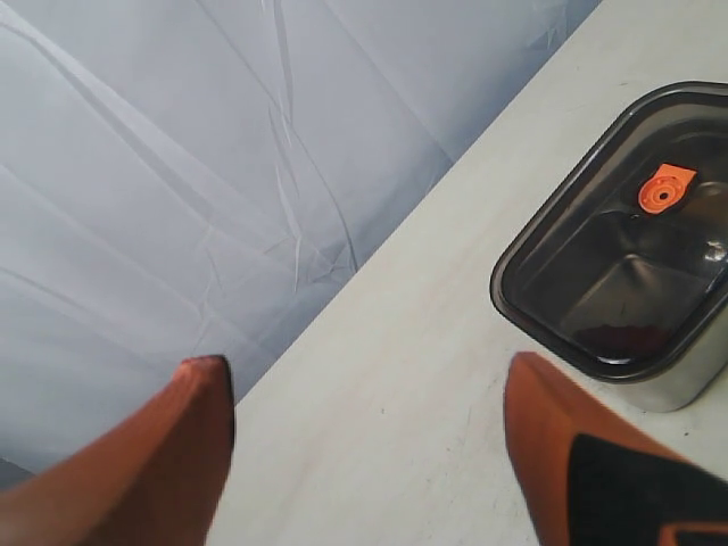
1. With the picture turned half a revolution, where would the gripper lie relative to the sausage at (619, 339), right or left?
right
2. If the image were cropped to keep only x < width / 2, would the lid at (568, 226) be cut out?
yes
3. Should someone behind the camera, looking the same way, grab the lid at (568, 226) with their left or right hand to avoid reaching across their body?
right
4. Suppose the image is cut down the middle and the two halves trade places. Would the part of the box at (683, 386) then sit in the left-hand half?
yes
